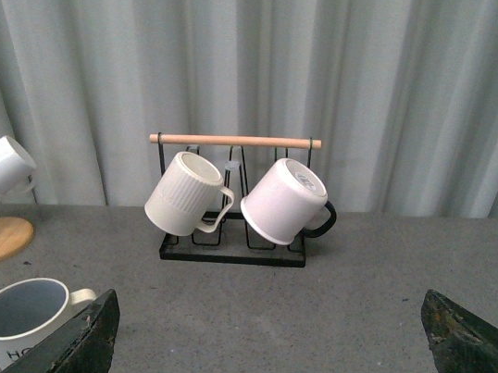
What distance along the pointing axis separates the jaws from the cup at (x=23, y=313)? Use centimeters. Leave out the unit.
20.9

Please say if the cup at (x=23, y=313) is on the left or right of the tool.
left

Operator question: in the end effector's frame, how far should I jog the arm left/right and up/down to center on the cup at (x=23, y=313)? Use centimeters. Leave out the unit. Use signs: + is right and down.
(-23.2, 21.5)

